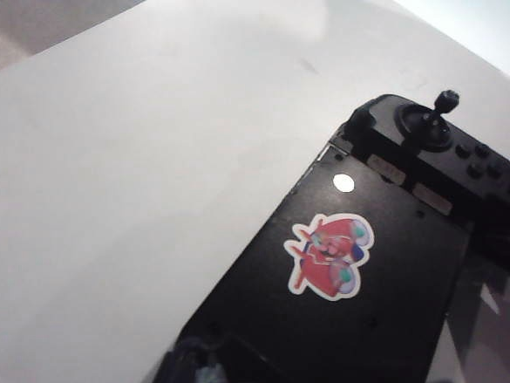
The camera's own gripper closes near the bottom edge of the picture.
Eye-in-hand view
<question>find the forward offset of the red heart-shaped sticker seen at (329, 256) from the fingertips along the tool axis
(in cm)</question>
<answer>6</answer>
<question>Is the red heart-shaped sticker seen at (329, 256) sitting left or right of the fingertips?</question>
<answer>right</answer>
